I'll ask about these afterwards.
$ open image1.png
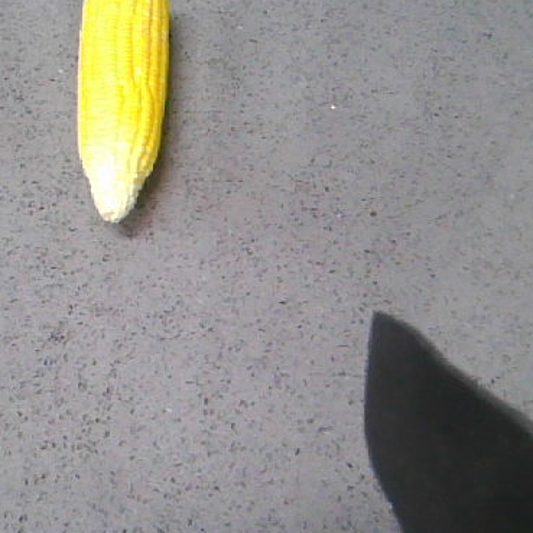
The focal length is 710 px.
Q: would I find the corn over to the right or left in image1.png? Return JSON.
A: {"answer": "left"}
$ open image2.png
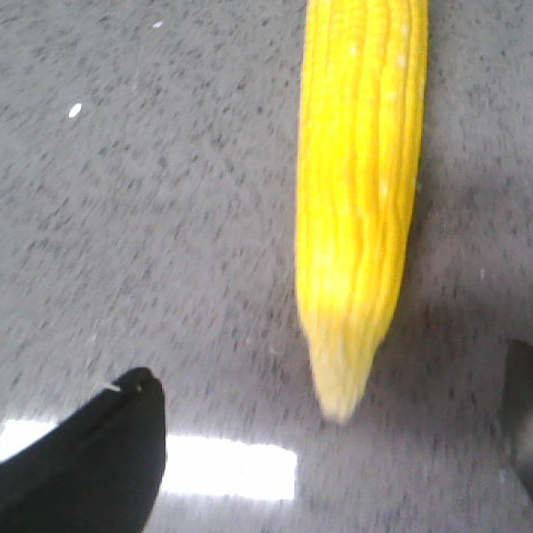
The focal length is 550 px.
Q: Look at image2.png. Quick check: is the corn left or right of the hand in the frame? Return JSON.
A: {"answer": "right"}
